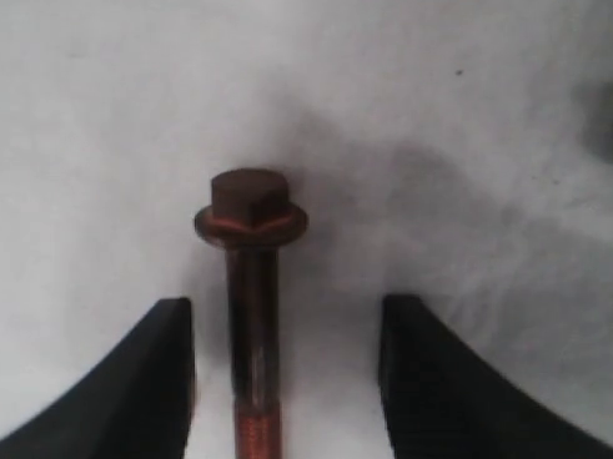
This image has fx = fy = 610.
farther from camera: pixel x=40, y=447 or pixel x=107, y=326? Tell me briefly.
pixel x=107, y=326
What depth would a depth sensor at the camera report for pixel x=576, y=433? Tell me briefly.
About 3.0in from the camera.
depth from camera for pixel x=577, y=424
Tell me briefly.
Depth: 5.1in.
